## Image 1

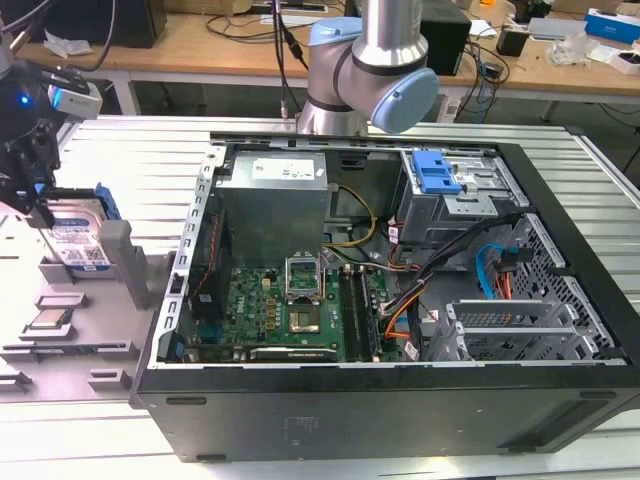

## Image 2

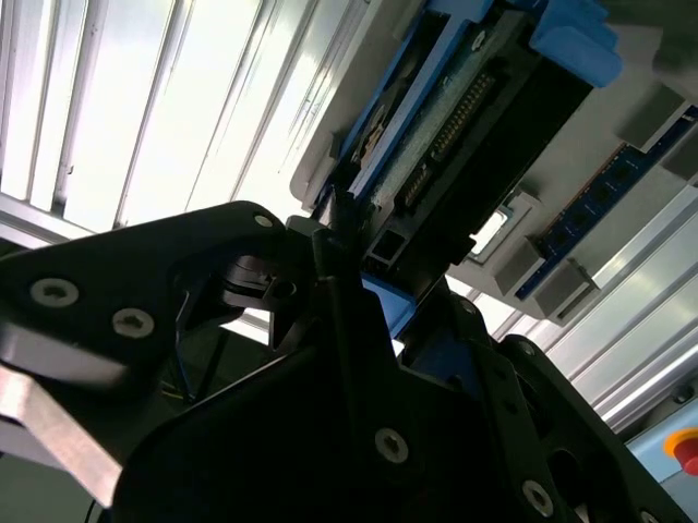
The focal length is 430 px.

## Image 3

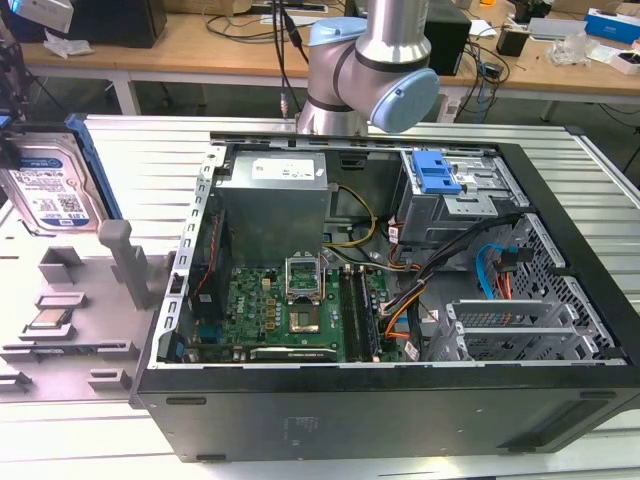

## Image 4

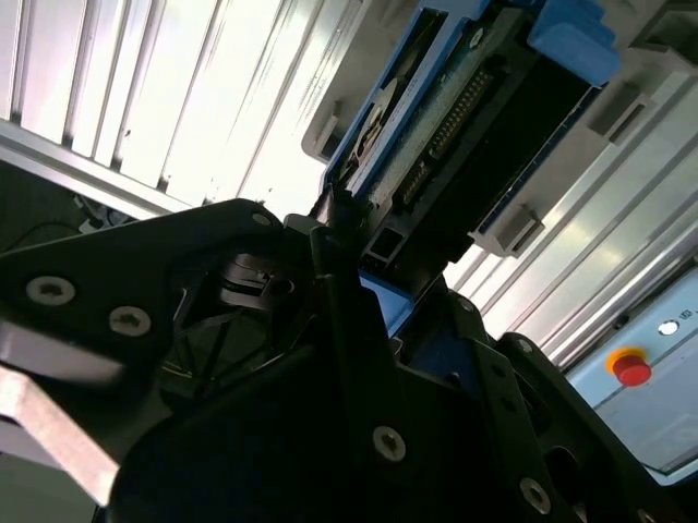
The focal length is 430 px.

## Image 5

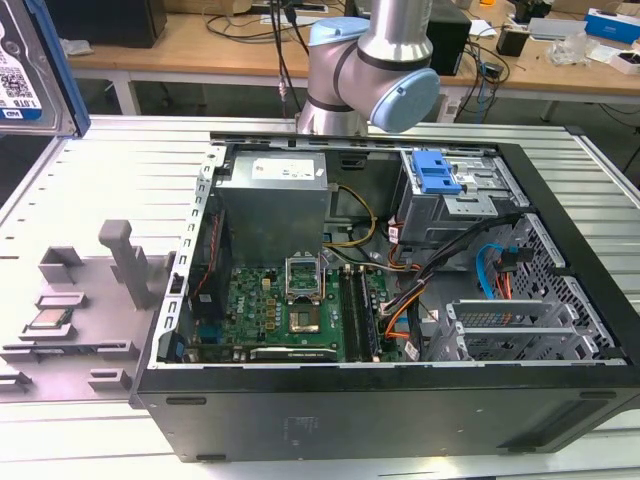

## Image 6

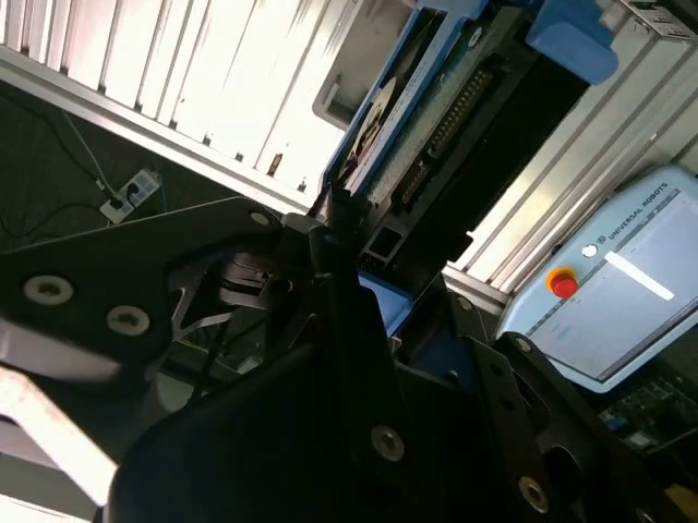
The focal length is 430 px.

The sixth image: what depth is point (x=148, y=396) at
approximately 2.7 inches
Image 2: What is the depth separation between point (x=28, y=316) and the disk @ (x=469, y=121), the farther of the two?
approximately 1.5 inches
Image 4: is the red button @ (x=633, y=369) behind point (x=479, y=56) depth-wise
yes
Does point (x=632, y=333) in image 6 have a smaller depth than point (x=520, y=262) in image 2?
no
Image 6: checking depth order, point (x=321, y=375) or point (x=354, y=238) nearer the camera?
point (x=321, y=375)
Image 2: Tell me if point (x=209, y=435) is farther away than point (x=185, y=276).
no
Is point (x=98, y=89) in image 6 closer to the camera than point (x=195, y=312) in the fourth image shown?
no
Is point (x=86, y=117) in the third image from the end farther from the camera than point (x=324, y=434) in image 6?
yes
